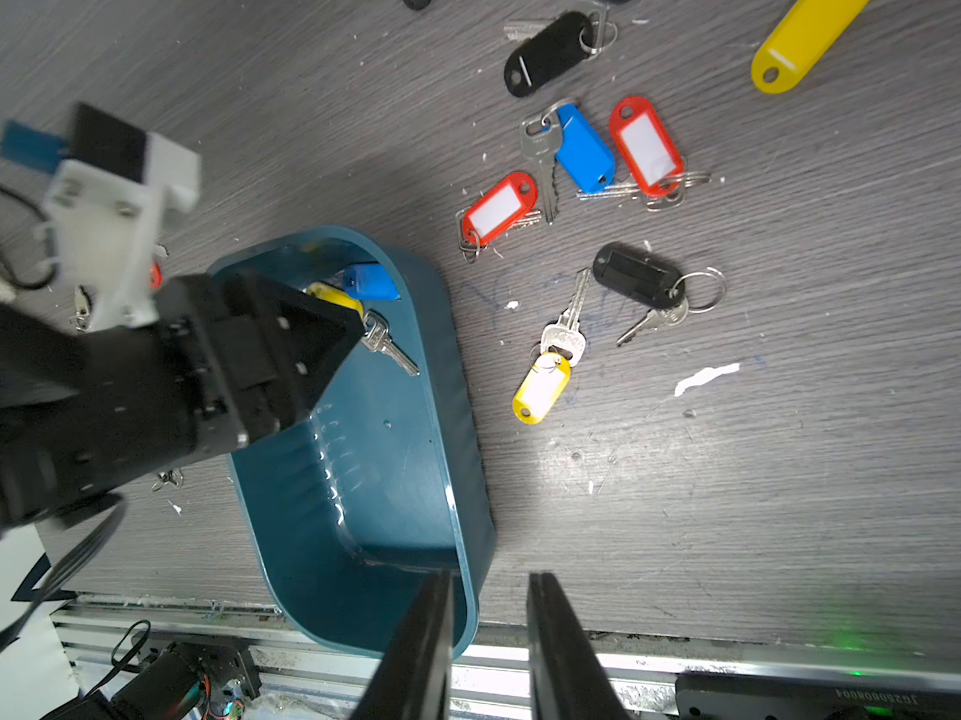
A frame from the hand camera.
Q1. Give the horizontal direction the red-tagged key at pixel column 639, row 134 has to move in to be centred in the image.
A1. Left.

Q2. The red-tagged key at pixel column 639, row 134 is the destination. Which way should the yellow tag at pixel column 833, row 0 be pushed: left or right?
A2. Left.

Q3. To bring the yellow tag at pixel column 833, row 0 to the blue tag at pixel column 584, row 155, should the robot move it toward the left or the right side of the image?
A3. Left.

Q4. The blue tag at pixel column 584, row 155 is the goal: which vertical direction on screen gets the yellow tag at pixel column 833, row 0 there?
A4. Down.

